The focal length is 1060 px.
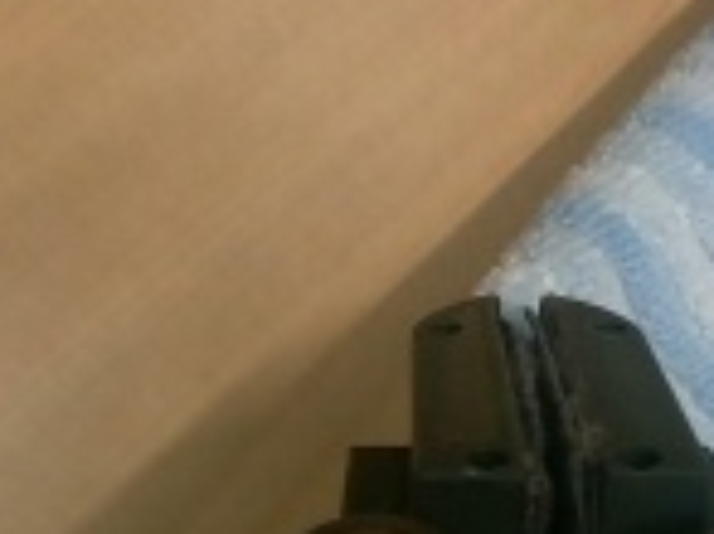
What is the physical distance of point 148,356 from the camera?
0.132m

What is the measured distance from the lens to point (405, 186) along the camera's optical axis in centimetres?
14.4

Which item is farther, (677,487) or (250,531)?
(250,531)

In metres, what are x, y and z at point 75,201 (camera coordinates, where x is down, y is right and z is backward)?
(-0.008, -0.036, -0.138)

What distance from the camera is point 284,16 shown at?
5.92 inches

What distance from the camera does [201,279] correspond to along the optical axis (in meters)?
0.137

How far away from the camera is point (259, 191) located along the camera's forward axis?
0.464ft

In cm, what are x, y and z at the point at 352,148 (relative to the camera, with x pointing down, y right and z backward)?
(-1.6, 0.0, -14.5)

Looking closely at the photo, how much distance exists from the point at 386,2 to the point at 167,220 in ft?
0.148

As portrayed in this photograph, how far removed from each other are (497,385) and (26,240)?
7.2cm

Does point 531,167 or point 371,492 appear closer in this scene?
point 371,492

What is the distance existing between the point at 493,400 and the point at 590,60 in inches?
3.16

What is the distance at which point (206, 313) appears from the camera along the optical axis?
0.135 metres

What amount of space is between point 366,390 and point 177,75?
0.050 m

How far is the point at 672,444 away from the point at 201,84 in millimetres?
88

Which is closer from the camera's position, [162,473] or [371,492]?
[371,492]

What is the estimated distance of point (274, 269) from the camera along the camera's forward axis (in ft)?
0.453

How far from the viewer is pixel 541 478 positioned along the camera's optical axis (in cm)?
8.3

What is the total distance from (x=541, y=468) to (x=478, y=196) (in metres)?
0.066

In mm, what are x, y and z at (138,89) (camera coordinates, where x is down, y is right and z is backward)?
(-23, -29, -144)

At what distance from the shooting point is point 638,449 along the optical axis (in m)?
0.081
